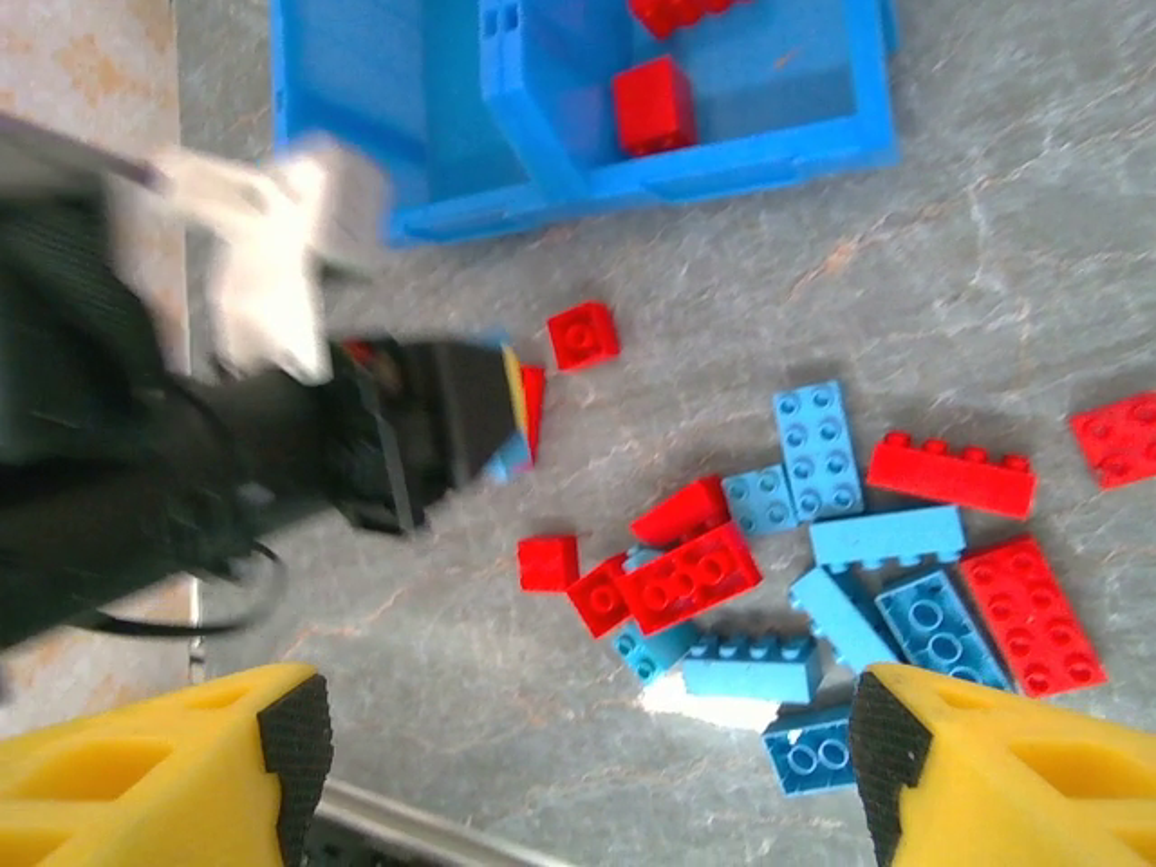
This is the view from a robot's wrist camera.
To sit at the horizontal centre of the frame, the light blue lego at (808,748) should move left.
Which way the light blue lego at (808,748) moves to reach the blue bin at (466,145), left or right in the image: left.
camera-frame move from the blue bin at (466,145) to the blue brick at (808,414): 7.2 inches to the right, 6.9 inches down and 4.4 inches back
Looking at the image, the light blue lego at (808,748) is positioned relative to the blue bin at (466,145) in this vertical direction: down.
